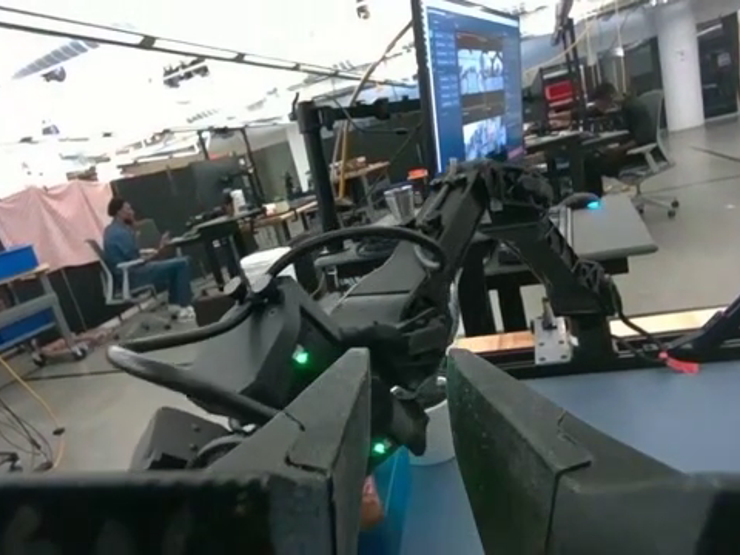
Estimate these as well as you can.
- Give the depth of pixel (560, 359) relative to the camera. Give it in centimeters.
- 73.9 centimeters
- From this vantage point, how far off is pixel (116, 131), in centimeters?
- 499.8 centimeters
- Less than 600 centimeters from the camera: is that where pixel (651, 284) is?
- Yes
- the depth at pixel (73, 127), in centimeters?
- 484.1 centimeters
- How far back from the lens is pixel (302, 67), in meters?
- 5.125 meters
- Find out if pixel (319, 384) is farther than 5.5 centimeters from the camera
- Yes
